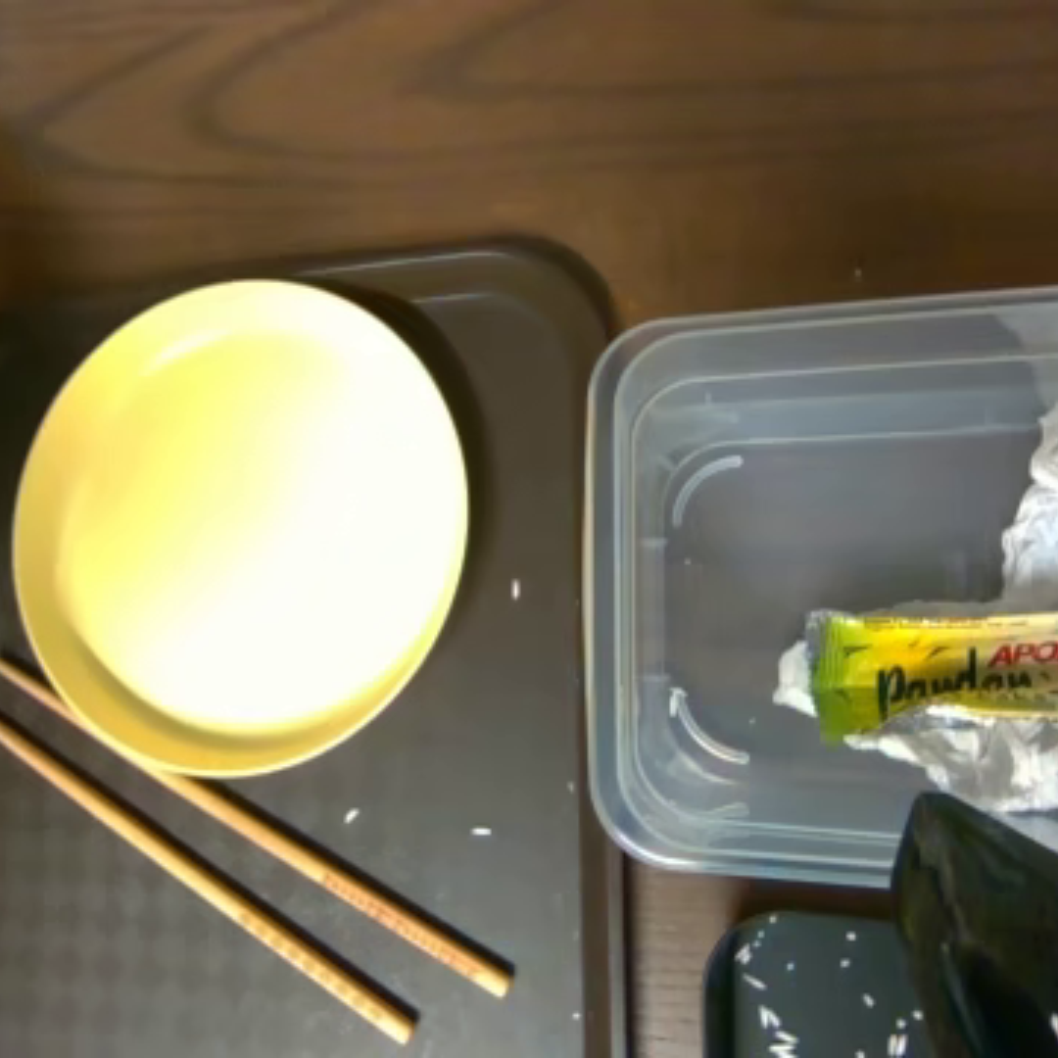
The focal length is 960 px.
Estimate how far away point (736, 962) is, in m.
0.30
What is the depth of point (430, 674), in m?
0.34
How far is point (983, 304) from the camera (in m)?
0.23
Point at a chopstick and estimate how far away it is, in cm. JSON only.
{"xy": [318, 968], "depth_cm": 33.8}
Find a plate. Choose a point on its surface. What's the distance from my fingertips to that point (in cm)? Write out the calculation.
Where the fingertips would meet: at (409, 875), depth ~ 9.5 cm
Plate: at (239, 501), depth ~ 37.5 cm
Forward = object depth - fingertip depth = 37.5 - 9.5 = 28.0 cm
Right of the fingertips ~ -6.7 cm
Down from the fingertips ~ -4.4 cm
Total distance = sqrt(forward**2 + right**2 + down**2) = sqrt(28.0**2 + (-6.7)**2 + (-4.4)**2) = 29.1 cm
